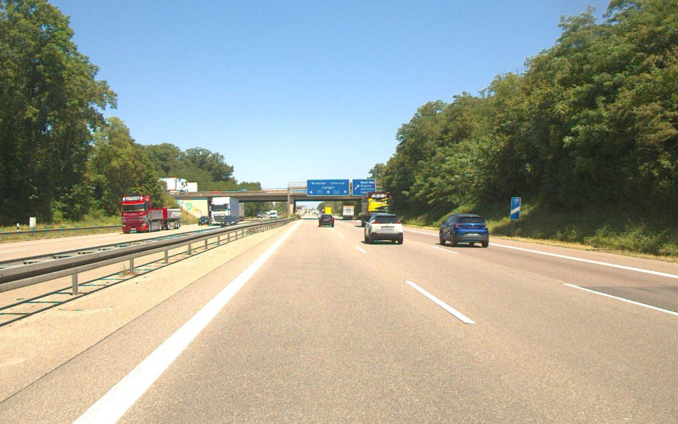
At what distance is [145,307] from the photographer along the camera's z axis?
429 inches

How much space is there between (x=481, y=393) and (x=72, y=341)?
16.7 ft

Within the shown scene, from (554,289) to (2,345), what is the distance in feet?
35.6

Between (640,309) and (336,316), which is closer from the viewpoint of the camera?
(336,316)

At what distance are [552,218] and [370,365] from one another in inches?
1664

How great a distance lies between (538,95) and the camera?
191 ft

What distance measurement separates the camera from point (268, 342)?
8014 mm

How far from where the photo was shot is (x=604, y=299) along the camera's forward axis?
1256 cm

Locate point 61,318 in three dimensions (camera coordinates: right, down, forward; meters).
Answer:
(-4.18, 1.53, 9.79)

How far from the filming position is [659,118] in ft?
95.4

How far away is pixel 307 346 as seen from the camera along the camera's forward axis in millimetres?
7748

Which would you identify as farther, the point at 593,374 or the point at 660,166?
the point at 660,166

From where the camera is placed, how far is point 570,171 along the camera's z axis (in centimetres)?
4463

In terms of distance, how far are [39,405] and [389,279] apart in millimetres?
11054

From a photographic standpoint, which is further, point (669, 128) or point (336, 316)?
point (669, 128)

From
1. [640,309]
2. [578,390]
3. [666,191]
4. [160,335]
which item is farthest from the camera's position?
[666,191]

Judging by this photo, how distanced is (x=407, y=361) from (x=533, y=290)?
25.9 feet

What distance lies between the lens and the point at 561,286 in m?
14.9

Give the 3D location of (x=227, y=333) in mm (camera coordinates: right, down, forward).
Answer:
(-1464, 1522, 8587)

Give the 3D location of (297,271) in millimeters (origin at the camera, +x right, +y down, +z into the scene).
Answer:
(-1108, 1539, 17575)

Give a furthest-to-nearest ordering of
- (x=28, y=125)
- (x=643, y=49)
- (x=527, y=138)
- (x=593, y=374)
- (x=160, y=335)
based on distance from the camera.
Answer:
(x=28, y=125) > (x=527, y=138) > (x=643, y=49) > (x=160, y=335) > (x=593, y=374)

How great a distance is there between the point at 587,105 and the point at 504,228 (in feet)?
42.3

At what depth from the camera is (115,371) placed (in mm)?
6461
